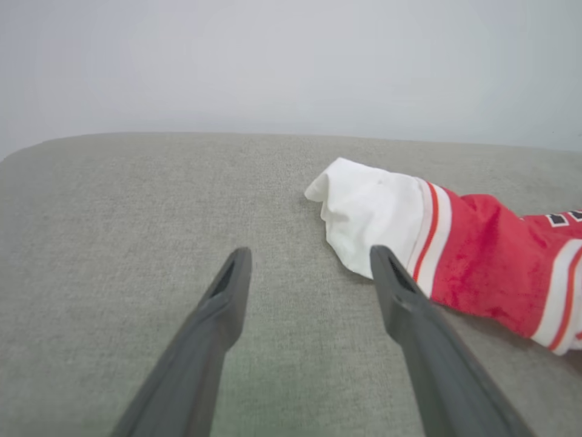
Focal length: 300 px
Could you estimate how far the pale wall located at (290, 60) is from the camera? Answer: ~407 mm
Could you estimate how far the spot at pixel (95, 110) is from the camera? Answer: ~440 mm
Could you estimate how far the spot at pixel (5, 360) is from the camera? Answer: ~171 mm
